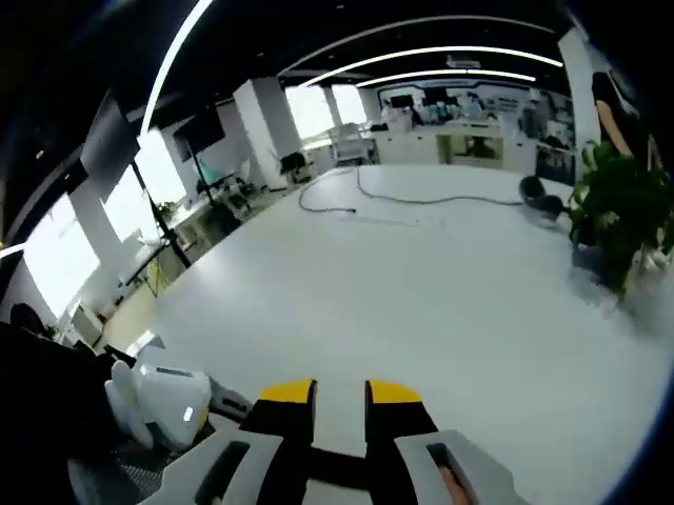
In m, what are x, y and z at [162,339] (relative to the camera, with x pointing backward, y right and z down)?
(-0.413, -0.438, 0.167)

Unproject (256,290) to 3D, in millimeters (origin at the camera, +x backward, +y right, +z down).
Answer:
(-469, -179, 40)

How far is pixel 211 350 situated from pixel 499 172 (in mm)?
1159

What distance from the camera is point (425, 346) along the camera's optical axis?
0.270m

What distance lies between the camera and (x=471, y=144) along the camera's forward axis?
2.685m

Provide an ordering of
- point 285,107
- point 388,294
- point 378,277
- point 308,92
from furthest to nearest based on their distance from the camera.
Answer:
point 308,92
point 285,107
point 378,277
point 388,294

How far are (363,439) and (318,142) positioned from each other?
12.423 feet

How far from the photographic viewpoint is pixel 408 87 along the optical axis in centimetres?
328.7

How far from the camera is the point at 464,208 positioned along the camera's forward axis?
20.50 inches

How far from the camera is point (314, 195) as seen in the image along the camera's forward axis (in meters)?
0.902

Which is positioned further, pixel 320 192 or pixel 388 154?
pixel 388 154

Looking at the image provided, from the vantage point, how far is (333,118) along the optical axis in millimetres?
4264

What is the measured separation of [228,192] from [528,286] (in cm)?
240.6

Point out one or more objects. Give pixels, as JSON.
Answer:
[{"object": "potted plant", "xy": [616, 215]}]

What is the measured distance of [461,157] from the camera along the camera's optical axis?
2869mm

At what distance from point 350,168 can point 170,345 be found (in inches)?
45.90

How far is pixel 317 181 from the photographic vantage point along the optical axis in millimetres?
1088

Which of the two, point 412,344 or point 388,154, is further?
point 388,154
